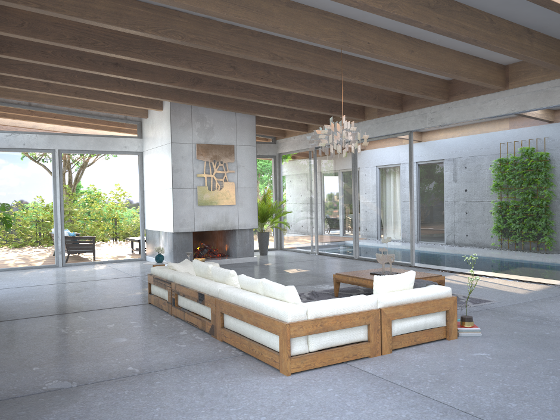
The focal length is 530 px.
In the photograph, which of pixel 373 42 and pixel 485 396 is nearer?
pixel 485 396

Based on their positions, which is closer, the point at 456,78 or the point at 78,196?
the point at 456,78

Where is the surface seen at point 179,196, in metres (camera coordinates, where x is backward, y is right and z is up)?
(-11.31, -2.16, 0.29)

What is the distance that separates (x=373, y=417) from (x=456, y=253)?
11008 millimetres

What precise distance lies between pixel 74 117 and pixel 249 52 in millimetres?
6420

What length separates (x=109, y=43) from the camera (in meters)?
7.68

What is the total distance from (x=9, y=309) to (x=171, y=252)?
4.50 m

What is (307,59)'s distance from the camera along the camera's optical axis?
26.3ft

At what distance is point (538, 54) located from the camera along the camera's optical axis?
7.11 meters

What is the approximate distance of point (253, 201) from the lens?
12233 mm

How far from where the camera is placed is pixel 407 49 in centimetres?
749

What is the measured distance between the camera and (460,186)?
14.7 m

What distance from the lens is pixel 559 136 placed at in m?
12.3

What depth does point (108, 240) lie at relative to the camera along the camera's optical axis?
1267cm

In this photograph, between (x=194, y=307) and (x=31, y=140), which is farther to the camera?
(x=31, y=140)

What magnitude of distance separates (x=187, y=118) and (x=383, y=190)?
4.51m

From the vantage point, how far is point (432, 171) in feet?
51.6

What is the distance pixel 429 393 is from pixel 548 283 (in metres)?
5.45

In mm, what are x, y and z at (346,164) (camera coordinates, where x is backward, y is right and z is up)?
(-12489, 1569, 1069)

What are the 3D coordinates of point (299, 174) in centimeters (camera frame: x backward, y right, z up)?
(-1408, 53, 95)

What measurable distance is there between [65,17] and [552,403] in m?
6.35

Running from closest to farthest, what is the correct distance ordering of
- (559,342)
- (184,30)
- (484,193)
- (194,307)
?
(559,342) → (194,307) → (184,30) → (484,193)

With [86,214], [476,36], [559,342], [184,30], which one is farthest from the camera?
[86,214]
